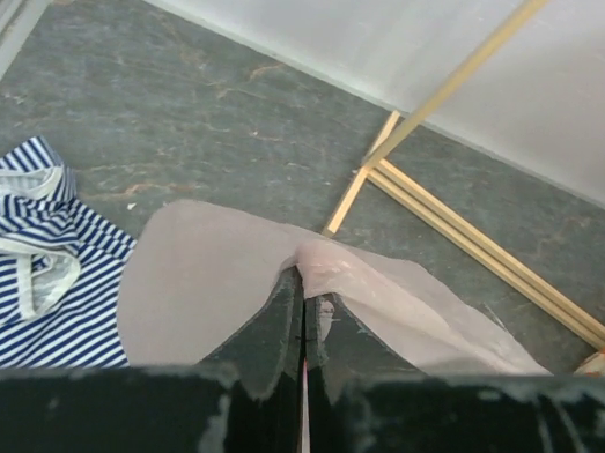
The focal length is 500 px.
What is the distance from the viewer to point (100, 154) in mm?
589

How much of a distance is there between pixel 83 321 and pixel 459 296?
1.649 ft

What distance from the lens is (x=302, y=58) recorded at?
2.577 feet

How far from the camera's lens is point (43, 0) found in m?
0.645

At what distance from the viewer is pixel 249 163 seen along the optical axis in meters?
0.671

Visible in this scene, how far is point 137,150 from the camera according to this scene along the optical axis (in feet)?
2.004

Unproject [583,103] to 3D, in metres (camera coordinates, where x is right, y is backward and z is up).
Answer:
(0.458, -0.795, 0.201)

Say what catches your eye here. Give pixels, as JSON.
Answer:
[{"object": "film", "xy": [196, 282]}]

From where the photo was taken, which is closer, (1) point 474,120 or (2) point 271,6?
(2) point 271,6

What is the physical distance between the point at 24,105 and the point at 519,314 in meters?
0.735

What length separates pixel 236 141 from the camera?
0.676m

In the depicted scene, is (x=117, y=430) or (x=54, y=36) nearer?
(x=117, y=430)

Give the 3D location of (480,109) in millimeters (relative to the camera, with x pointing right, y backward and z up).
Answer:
(303, -837, 200)

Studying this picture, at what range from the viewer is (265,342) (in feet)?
0.298

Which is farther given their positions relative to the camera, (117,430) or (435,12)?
(435,12)

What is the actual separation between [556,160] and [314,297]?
935 millimetres

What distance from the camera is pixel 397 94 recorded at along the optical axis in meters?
0.832

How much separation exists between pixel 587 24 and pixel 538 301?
41.2 centimetres
